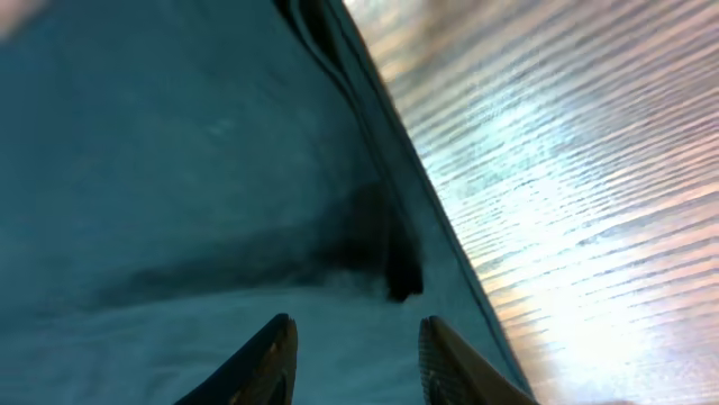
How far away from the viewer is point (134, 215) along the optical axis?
17.7cm

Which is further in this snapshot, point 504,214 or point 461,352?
point 504,214

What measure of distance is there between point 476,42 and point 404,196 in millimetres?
63

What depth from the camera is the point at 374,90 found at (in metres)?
0.122

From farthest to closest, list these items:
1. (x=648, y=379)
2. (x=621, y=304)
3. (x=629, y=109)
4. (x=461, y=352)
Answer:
1. (x=648, y=379)
2. (x=621, y=304)
3. (x=629, y=109)
4. (x=461, y=352)

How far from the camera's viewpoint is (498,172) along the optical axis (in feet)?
0.444

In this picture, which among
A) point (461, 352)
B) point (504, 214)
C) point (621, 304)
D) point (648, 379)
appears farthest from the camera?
point (648, 379)

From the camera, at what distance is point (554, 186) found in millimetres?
135

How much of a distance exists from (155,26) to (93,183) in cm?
8.9

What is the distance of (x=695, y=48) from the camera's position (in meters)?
0.101

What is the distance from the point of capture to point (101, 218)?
182 mm

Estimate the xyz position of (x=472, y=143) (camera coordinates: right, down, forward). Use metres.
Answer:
(0.041, -0.020, 0.129)

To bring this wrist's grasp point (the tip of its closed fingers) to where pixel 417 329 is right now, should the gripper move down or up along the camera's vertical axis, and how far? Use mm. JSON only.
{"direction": "down", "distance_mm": 38}

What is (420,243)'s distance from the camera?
0.164m

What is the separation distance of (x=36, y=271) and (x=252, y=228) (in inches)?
6.23

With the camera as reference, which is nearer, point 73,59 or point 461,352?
point 461,352

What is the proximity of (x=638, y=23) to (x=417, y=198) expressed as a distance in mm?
86

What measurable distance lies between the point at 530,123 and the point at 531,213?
0.040 metres

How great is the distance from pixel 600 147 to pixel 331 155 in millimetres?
94

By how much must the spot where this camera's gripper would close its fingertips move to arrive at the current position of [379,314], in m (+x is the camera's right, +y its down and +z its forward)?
(0.013, 0.028, 0.107)

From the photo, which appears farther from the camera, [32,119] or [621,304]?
[621,304]

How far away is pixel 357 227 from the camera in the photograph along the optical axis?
0.534 feet

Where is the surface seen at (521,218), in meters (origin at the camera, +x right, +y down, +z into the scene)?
(0.067, 0.007, 0.147)

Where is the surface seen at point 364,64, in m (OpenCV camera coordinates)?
(0.003, -0.044, 0.117)

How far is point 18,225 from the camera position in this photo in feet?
0.640

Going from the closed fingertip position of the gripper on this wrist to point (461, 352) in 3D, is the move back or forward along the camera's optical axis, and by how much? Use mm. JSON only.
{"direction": "back", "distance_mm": 25}

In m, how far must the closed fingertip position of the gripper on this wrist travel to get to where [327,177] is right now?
0.070
